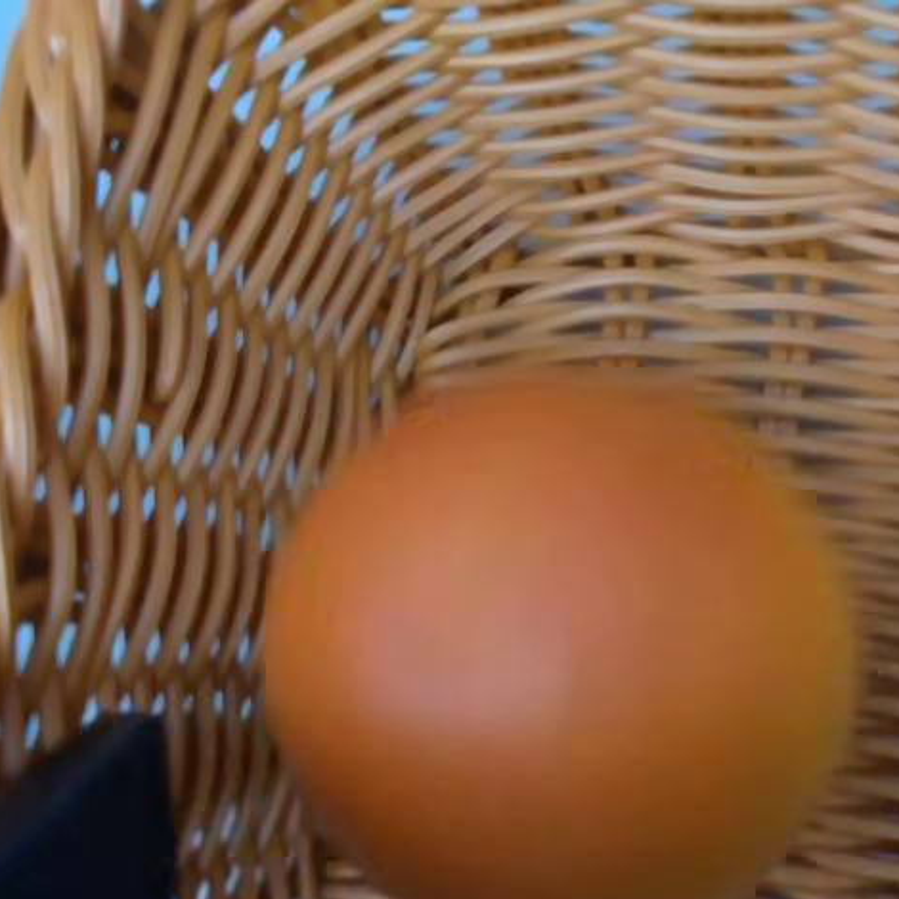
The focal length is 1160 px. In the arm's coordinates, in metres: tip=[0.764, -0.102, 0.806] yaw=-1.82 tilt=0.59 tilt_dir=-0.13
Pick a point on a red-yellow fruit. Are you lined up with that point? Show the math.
Red-yellow fruit: pixel (555, 641)
Spot straight below the gripper: (600, 752)
Gap right in the image ≈ -0.005 m
Gap up in the image ≈ 0.011 m
Image right, in the arm's axes = (cos(yaw), sin(yaw)) = (cos(-1.82), sin(-1.82)) = (-0.247, -0.969)
Image up, in the arm's axes = (-sin(yaw), cos(yaw)) = (0.969, -0.247)
Move = gap right × image right + gap up × image up = -0.005 × (-0.247, -0.969) + 0.011 × (0.969, -0.247) = (0.012, 0.002) m
Goal = tip + move = (0.764, -0.102) + (0.012, 0.002) = (0.776, -0.100) m
Distance to move = √(0.012² + 0.002²) = 0.012 m
Lined up (within 0.02 m)? 0.012 < 0.02, so yes
